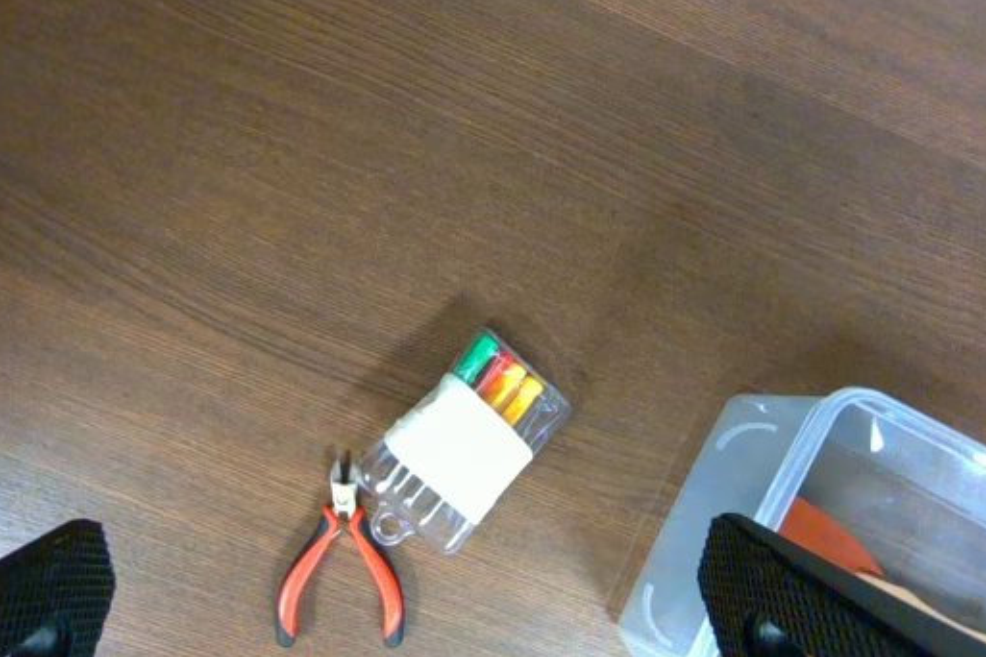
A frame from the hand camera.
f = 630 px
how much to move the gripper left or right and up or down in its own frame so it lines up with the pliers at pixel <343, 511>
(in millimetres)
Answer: left: 39 / down: 176
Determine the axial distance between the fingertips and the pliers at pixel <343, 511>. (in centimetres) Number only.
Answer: 20.2
